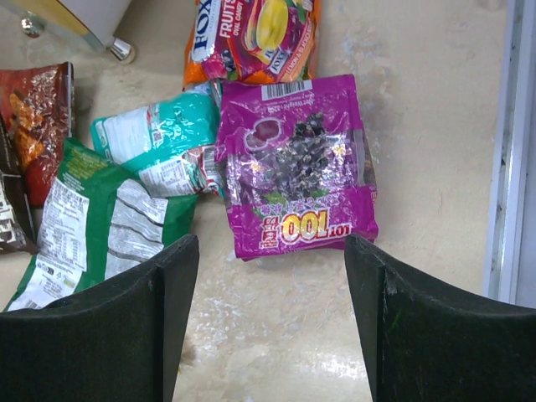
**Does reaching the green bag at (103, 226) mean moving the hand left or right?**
left

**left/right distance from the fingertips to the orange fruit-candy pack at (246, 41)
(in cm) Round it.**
3 cm to the left

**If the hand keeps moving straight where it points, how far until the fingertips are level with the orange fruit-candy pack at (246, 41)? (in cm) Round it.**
around 26 cm

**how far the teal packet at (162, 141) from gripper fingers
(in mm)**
around 239 mm

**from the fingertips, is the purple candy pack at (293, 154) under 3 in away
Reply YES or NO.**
NO

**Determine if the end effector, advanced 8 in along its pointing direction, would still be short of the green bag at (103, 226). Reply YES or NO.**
NO

